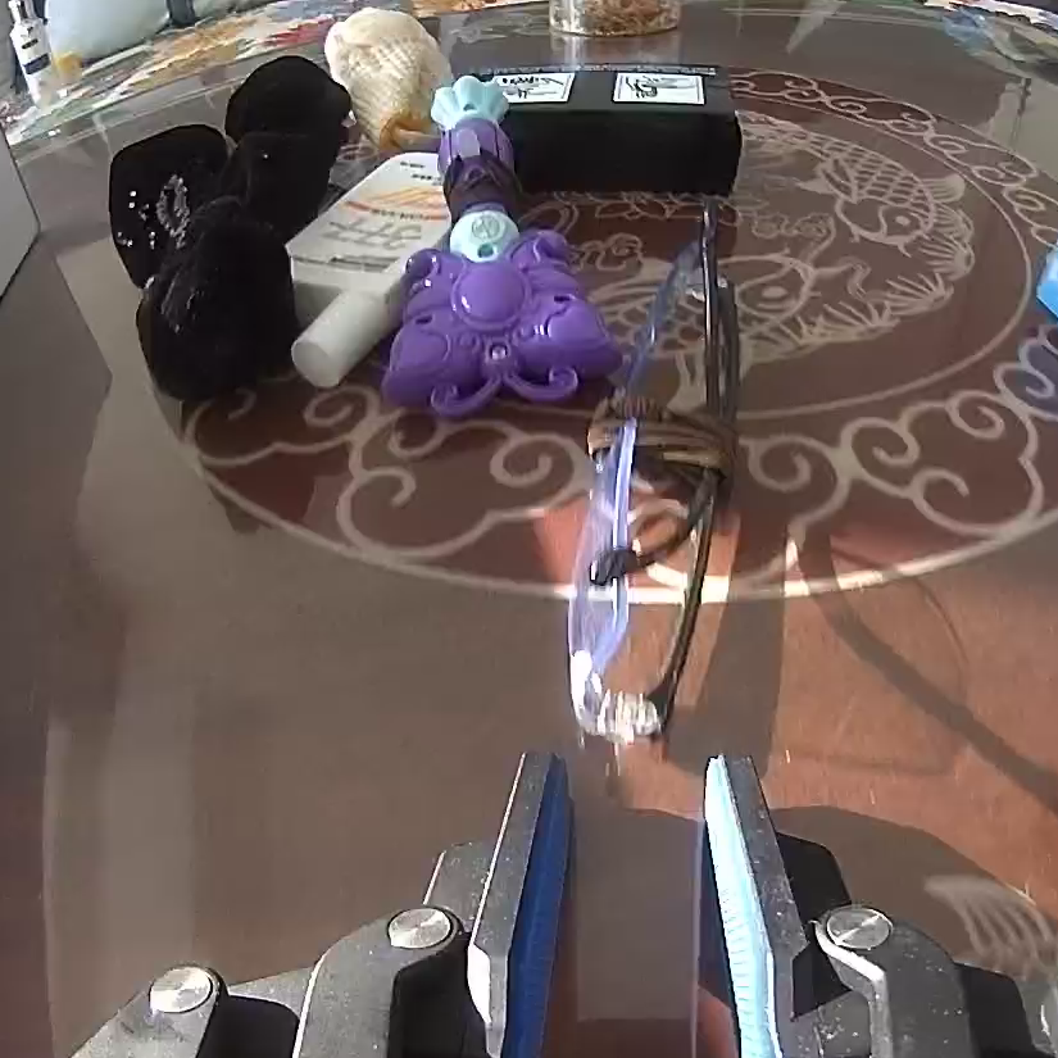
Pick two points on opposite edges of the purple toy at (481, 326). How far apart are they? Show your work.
Actual span ≈ 4.9 cm
Edge pixels: (393, 343), (592, 307)
Apparent span = √((592 − 393)² + (343 − 307)²) = 202 px
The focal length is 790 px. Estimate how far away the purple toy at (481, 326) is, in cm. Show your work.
Distance = focal length × actual span / apparent span = 790 × 4.9 / 202 = 19.2 cm
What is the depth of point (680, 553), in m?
0.16
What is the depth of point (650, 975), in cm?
11.4
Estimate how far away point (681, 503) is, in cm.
17.1
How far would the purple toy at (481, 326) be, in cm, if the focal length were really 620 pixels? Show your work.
Distance = focal length × actual span / apparent span = 620 × 4.9 / 202 = 15.0 cm
